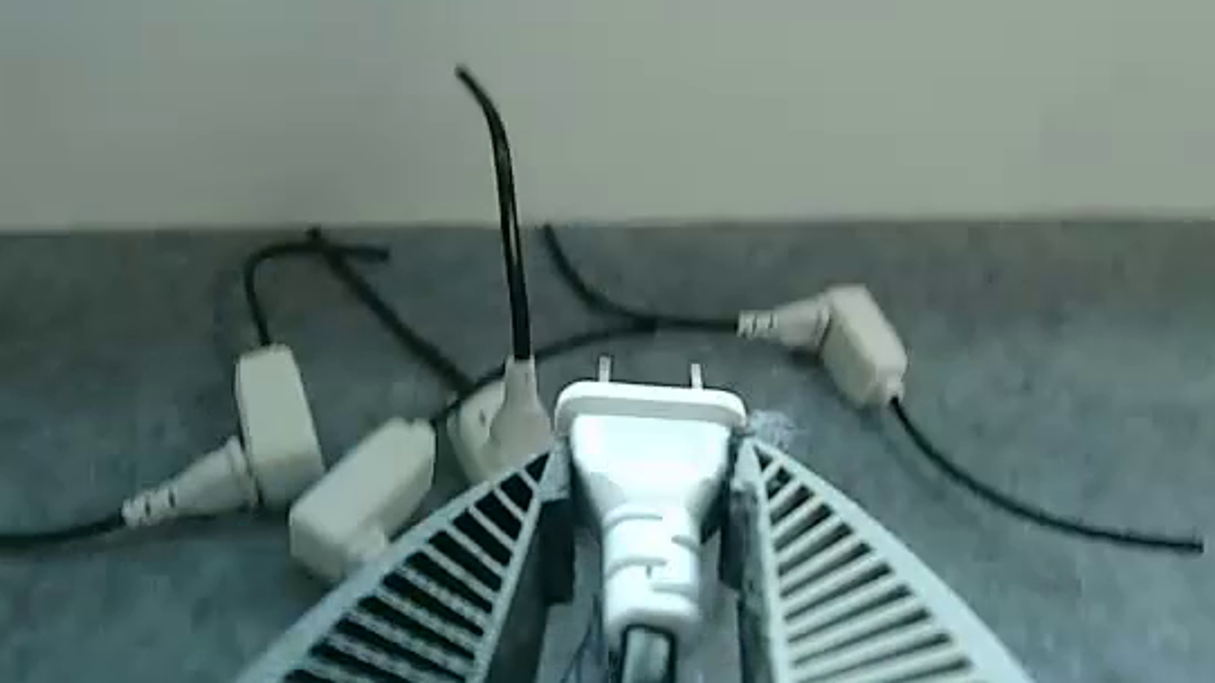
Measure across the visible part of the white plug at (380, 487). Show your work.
True size ≈ 5.4 cm
Endpoints: (301, 562), (434, 438)
Size in pixels = √((434 - 301)² + (562 - 438)²) = 182 px
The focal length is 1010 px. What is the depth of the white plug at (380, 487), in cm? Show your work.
Distance = focal length × true size / size in pixels = 1010 × 5.4 / 182 = 30.0 cm
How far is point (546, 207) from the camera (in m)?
0.506
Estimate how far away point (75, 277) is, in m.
0.415
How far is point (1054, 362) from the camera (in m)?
0.471
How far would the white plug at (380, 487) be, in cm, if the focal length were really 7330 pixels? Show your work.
Distance = focal length × true size / size in pixels = 7330 × 5.4 / 182 = 217.5 cm
